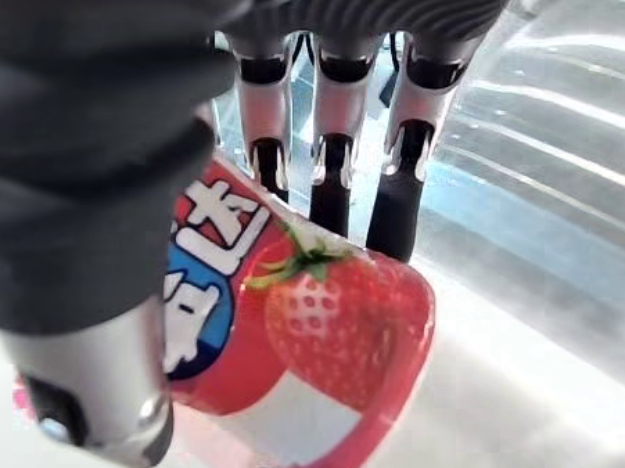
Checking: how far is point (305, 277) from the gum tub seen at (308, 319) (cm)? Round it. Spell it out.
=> one centimetre
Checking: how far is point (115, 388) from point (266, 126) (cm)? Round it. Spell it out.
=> ten centimetres
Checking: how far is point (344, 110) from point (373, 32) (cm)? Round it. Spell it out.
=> five centimetres
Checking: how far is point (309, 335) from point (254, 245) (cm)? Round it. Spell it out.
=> two centimetres
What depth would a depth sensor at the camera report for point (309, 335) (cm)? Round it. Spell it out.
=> nine centimetres
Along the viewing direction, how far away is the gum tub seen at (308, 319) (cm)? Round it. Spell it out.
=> nine centimetres
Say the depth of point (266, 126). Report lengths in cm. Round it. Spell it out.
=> fourteen centimetres
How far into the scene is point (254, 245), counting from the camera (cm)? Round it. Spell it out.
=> nine centimetres
